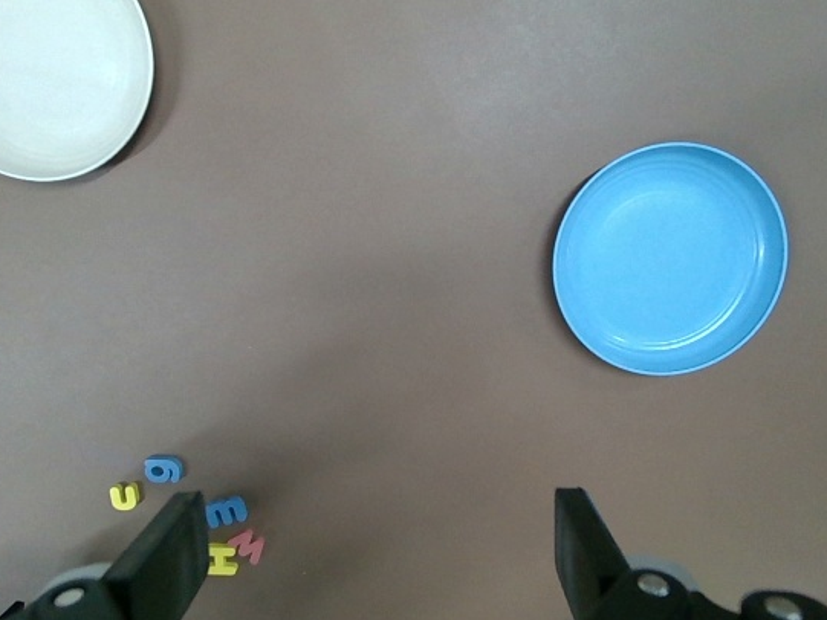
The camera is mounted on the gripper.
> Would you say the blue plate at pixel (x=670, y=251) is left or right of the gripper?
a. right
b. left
a.
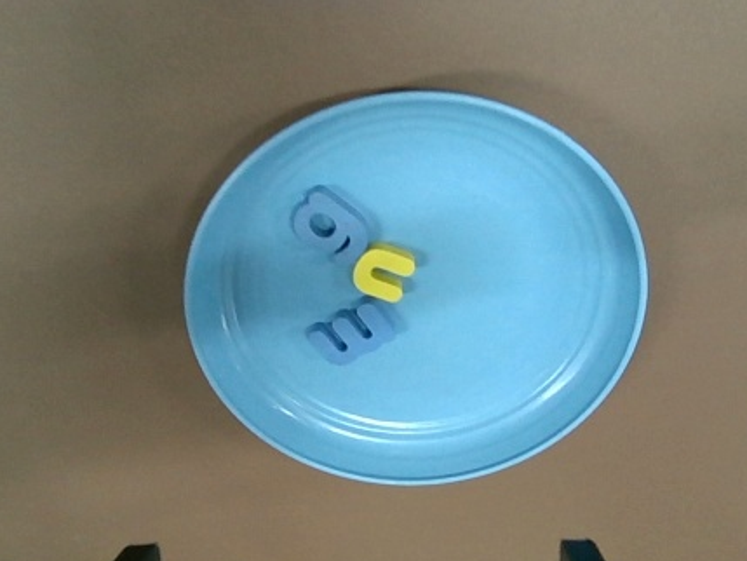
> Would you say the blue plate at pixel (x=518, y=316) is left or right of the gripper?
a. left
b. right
b.
